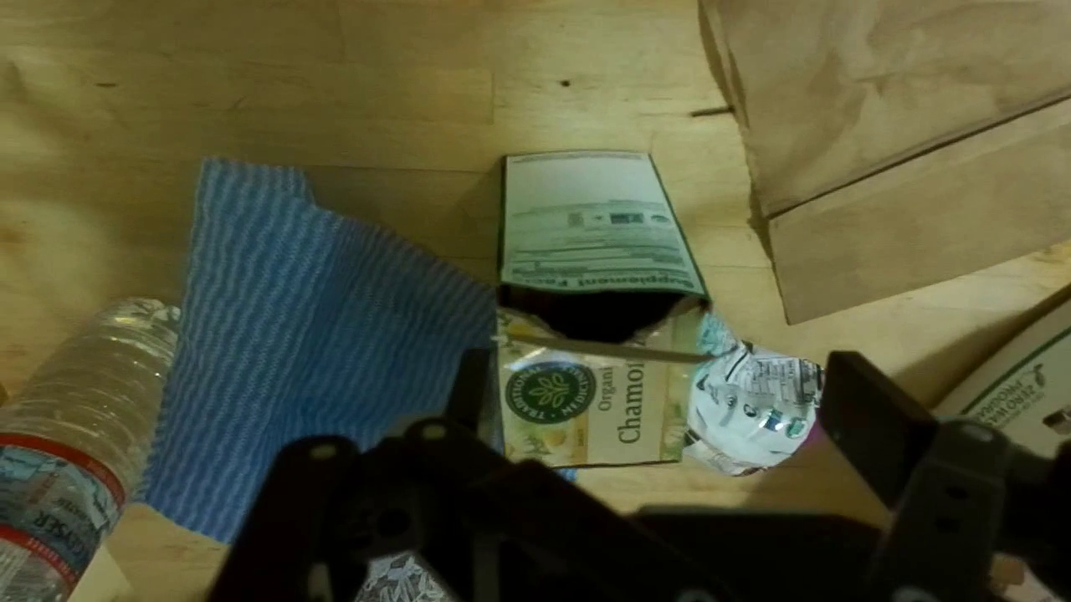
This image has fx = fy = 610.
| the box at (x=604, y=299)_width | 6.6 cm |
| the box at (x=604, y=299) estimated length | 13.3 cm |
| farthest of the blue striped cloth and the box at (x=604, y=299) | the blue striped cloth |
